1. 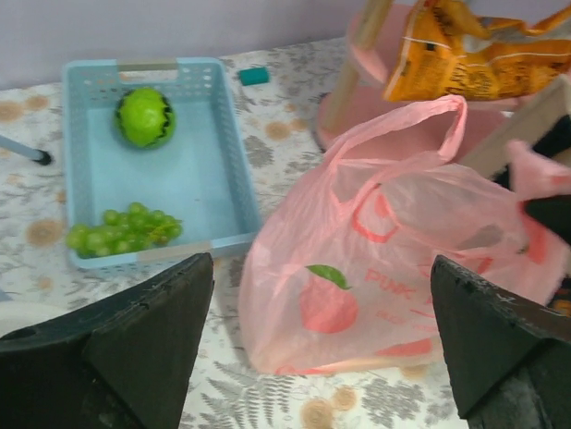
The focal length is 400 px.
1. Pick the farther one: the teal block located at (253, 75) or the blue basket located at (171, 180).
The teal block
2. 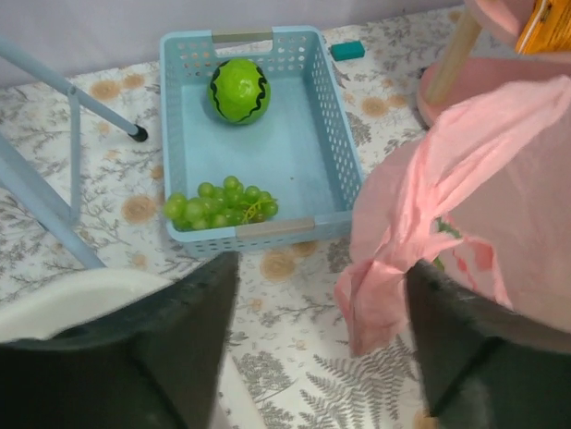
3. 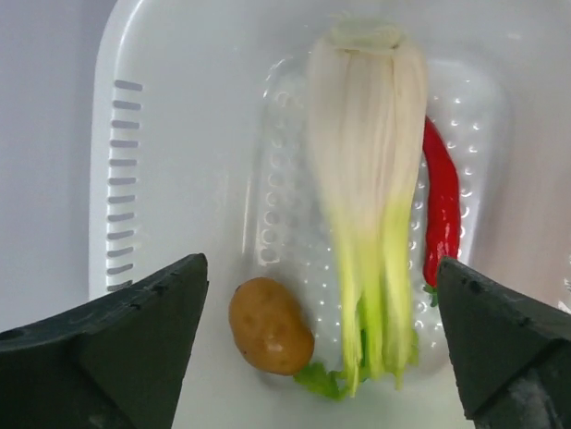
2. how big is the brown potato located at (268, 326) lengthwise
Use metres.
0.089 metres
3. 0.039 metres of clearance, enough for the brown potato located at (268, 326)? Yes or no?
No
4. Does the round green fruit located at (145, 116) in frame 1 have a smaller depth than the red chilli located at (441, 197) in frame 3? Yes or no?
No
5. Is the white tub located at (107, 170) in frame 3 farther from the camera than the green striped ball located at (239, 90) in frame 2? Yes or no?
No
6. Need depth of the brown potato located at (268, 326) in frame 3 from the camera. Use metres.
0.336 metres
